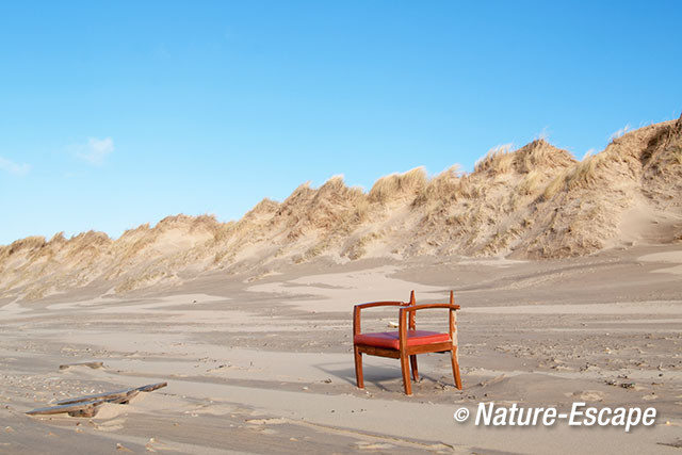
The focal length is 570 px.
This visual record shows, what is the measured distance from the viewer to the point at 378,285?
1720cm

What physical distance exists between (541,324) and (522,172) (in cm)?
1464

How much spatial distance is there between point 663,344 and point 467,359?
2325 mm

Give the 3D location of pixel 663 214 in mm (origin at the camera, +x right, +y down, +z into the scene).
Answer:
(9398, -373, 16625)

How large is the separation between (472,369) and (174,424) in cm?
323

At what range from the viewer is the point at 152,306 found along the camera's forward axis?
714 inches

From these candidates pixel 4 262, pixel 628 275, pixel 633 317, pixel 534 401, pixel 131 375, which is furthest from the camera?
pixel 4 262

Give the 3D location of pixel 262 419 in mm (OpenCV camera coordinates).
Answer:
(-574, 1405, 4176)

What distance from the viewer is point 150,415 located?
4.30m

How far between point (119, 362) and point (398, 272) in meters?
11.8

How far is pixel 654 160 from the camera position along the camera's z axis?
1873 centimetres

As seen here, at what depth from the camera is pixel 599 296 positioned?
11.7 metres

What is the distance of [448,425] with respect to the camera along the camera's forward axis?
3.91 metres

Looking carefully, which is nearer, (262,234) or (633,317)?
(633,317)

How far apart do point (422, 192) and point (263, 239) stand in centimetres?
929

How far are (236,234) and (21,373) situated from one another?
26.0m

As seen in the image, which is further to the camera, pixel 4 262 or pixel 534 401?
pixel 4 262

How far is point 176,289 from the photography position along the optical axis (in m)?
23.1

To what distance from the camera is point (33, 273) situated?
150 ft

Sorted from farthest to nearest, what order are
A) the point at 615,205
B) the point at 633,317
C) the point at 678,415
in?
the point at 615,205 → the point at 633,317 → the point at 678,415

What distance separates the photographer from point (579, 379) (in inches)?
194

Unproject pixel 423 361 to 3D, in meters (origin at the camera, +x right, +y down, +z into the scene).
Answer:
(0.99, 1.62, 6.86)

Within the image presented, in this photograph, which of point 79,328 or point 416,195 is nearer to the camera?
point 79,328
